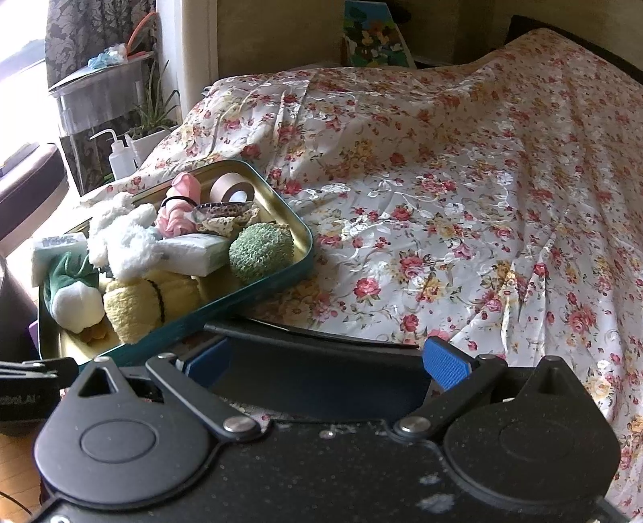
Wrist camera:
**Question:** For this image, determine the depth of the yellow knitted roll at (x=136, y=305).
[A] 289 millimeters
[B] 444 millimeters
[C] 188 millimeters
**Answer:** C

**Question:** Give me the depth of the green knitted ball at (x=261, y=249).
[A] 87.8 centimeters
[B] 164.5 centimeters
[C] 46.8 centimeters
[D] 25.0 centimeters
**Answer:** D

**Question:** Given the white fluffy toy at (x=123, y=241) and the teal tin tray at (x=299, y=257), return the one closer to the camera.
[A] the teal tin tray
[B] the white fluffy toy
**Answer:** B

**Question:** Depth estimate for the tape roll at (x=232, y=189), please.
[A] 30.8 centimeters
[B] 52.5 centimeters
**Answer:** A

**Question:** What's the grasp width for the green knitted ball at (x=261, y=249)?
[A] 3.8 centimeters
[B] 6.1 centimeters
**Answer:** B

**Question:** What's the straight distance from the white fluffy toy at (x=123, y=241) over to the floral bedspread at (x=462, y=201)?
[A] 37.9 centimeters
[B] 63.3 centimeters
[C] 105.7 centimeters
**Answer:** A

